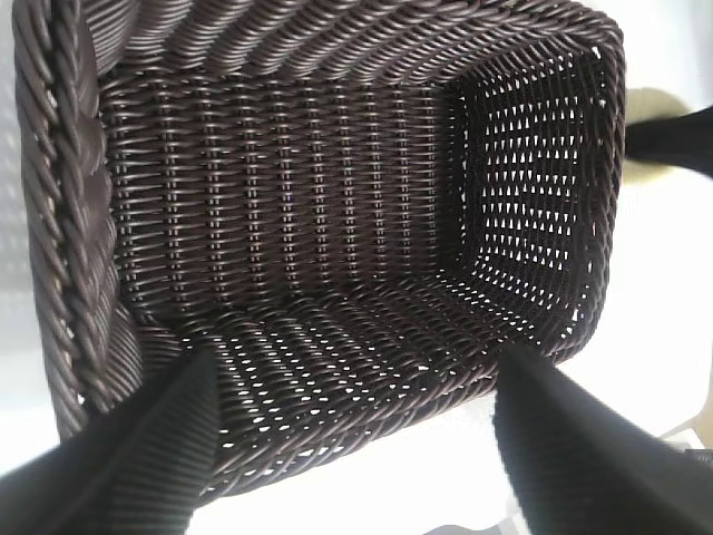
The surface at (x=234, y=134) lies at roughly 28.1 cm from the camera.
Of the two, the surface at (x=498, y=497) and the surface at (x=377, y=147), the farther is the surface at (x=498, y=497).
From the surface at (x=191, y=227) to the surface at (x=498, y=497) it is 38.4 cm.
